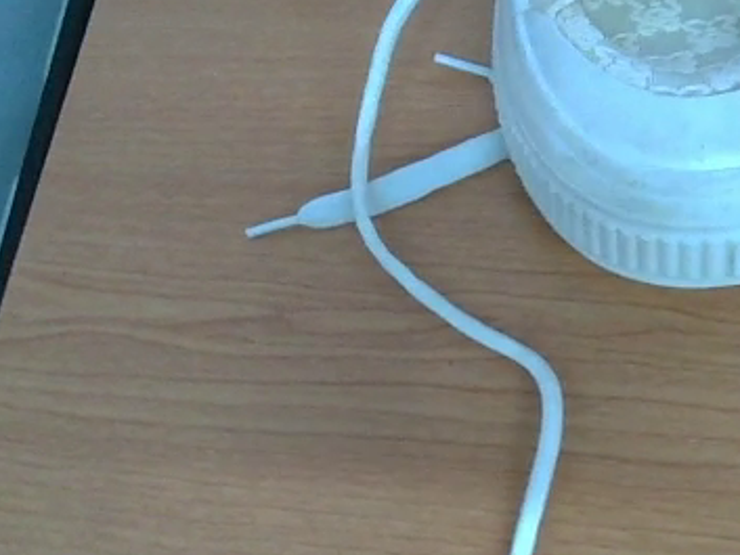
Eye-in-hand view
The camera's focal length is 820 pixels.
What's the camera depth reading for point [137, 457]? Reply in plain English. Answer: It's 25cm away.
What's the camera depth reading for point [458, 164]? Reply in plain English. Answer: It's 25cm away.
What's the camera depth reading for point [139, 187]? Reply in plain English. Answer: It's 28cm away.
